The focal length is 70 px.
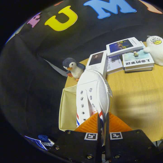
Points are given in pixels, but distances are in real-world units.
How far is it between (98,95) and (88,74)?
71mm

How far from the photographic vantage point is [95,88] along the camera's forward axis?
0.481 ft

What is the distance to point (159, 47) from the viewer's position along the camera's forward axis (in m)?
0.168

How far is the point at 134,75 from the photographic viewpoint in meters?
0.335

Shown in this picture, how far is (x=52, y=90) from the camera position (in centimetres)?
105.4

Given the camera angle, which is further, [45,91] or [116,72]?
[45,91]

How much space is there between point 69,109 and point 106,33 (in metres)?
0.762

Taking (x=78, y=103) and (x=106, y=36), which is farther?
(x=106, y=36)

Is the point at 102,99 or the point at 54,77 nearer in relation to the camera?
the point at 102,99

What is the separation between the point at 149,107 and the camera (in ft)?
0.675

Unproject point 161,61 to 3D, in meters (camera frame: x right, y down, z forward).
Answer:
(0.405, -0.135, 0.207)

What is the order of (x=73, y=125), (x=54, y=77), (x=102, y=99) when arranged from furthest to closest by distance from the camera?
(x=54, y=77) > (x=73, y=125) > (x=102, y=99)

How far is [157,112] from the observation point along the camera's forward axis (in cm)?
16.1

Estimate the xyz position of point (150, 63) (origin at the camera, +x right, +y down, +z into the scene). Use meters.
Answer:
(0.324, -0.109, 0.233)

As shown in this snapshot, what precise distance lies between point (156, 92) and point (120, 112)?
8.49 inches

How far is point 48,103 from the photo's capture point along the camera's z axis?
94.4 cm

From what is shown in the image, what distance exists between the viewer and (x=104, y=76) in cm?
42.9

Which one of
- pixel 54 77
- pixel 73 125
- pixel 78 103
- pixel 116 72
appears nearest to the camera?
pixel 78 103

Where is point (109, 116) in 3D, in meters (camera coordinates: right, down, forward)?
(0.044, 0.070, 0.109)

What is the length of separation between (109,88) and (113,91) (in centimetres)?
27.8

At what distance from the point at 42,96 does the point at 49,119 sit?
0.362m

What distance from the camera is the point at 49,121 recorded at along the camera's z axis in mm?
803
